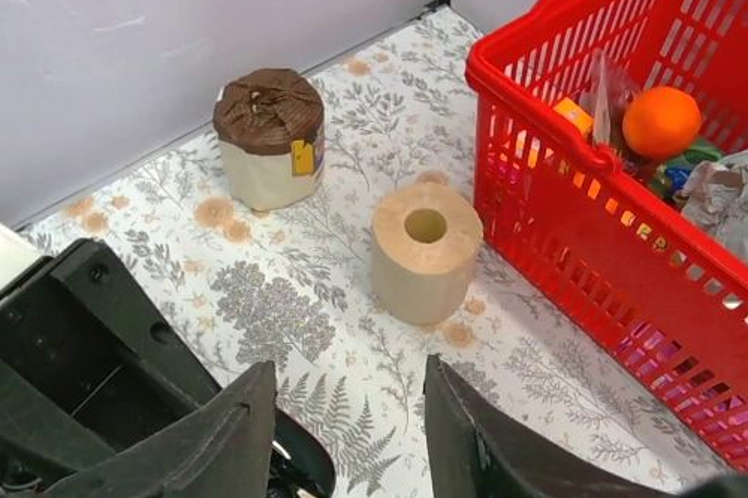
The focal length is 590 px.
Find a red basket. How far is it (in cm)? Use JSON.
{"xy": [702, 14], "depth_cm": 59.8}
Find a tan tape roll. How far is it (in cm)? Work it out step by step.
Pixel: (425, 228)
Opposite edges: (424, 325), (429, 183)
Span in the image = √((429 − 424)² + (325 − 183)²) = 142 px
Real span ≈ 14.6 cm
Distance from the camera = focal length × real span / span in the image = 590 × 14.6 / 142 = 60.7 cm
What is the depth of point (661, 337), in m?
0.51
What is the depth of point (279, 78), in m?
0.64
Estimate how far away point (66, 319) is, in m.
0.23
